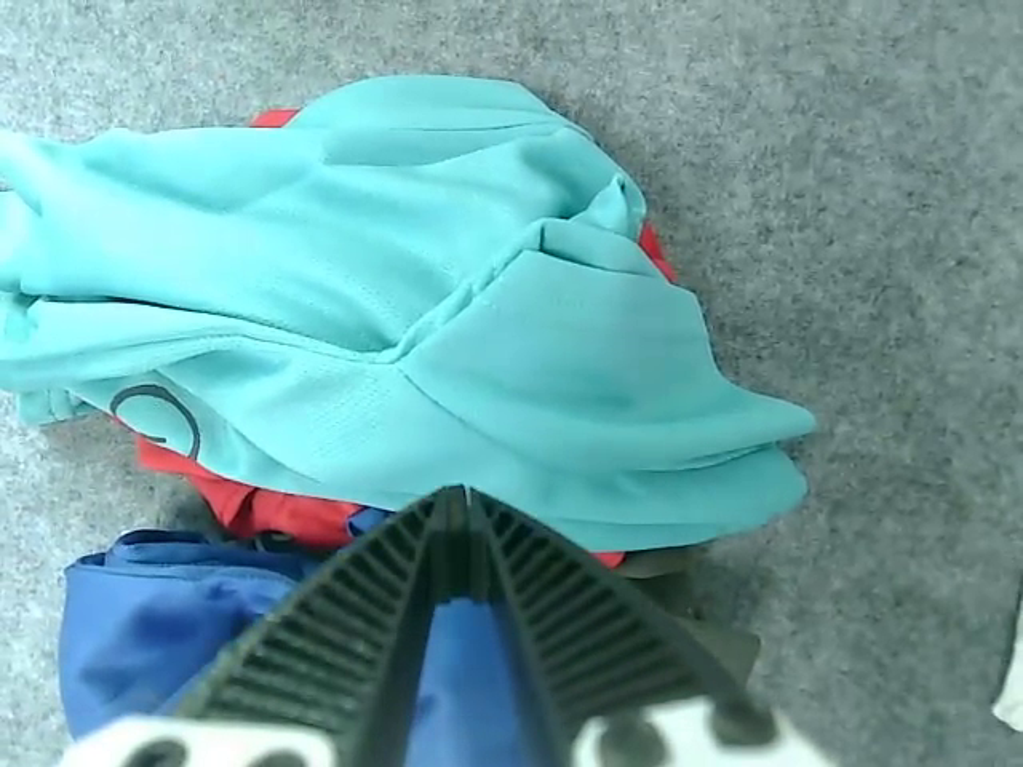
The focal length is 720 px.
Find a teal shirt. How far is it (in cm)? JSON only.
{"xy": [398, 306], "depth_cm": 17.9}
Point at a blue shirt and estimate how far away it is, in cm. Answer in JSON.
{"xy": [143, 638], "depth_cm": 22.3}
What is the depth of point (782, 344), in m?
0.267
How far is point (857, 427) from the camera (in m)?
0.264
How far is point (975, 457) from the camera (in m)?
0.261
